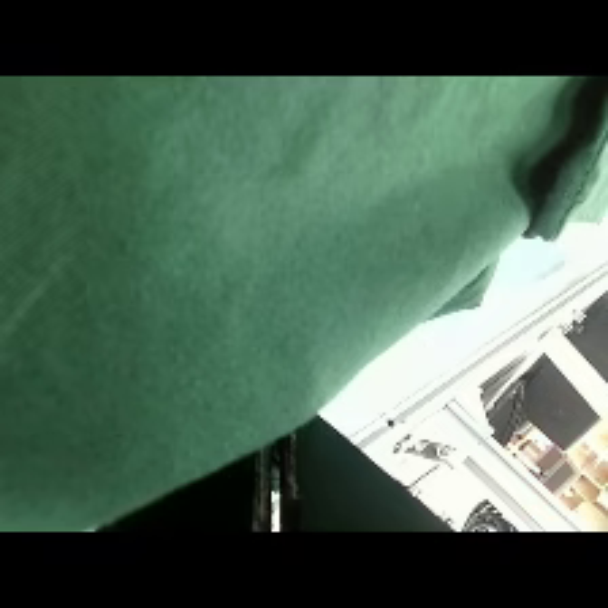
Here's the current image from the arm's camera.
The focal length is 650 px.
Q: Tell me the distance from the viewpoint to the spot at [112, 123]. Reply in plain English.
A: Roughly 77 mm from the viewpoint.
